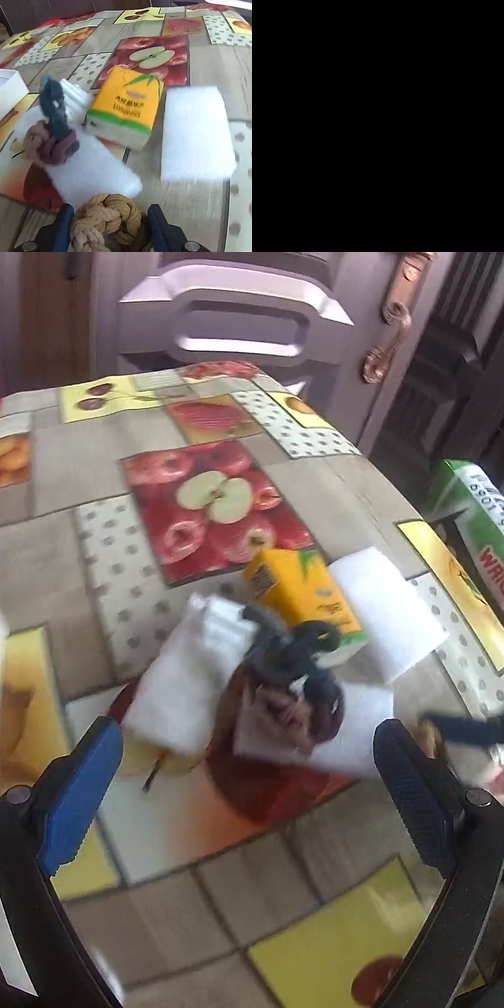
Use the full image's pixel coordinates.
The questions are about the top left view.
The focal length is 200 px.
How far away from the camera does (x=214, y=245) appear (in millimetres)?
101

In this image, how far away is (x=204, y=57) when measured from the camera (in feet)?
0.807

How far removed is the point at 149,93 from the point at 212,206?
10.7 centimetres

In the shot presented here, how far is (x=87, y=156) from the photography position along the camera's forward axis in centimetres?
14.5

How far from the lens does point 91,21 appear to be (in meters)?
0.474

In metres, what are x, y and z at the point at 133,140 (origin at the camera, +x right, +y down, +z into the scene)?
(0.006, 0.012, 0.160)

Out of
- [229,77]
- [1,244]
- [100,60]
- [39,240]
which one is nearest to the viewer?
[39,240]

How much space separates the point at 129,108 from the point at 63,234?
10.7 cm

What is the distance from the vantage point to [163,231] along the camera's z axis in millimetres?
84

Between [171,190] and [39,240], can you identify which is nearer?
[39,240]

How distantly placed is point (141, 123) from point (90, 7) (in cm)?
82.0

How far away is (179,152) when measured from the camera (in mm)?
141

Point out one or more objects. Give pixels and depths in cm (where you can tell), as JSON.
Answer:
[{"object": "blue ring", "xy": [55, 107]}, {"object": "tissue pack", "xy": [126, 104], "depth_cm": 16.3}, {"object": "foam block", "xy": [93, 172], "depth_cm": 13.6}, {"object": "mauve ring", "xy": [51, 146]}]

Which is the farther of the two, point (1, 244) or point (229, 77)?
point (229, 77)

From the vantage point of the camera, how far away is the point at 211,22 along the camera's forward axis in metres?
0.331

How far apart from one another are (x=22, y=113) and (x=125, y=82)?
0.164 metres

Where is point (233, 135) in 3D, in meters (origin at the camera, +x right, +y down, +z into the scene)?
(0.092, 0.005, 0.151)

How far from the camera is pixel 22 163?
0.186 metres
